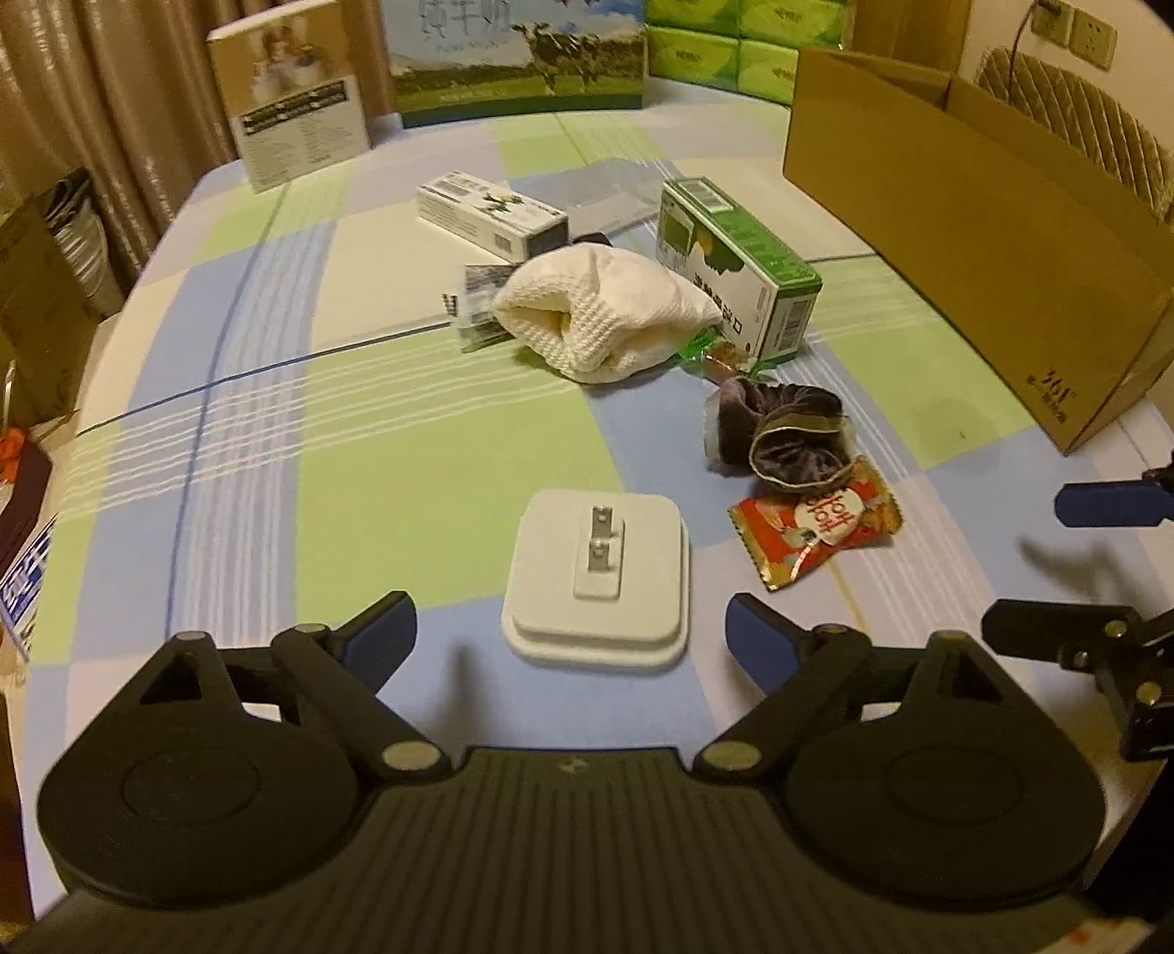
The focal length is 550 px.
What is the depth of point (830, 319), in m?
0.299
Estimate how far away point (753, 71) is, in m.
0.529
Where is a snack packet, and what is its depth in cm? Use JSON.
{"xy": [789, 534], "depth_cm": 20.3}
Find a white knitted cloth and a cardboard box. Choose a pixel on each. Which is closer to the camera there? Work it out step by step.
White knitted cloth: pixel (605, 312), depth ≈ 23.7 cm
Cardboard box: pixel (899, 147), depth ≈ 27.5 cm
Comparison: 23.7 < 27.5
Answer: white knitted cloth
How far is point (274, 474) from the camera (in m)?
0.245
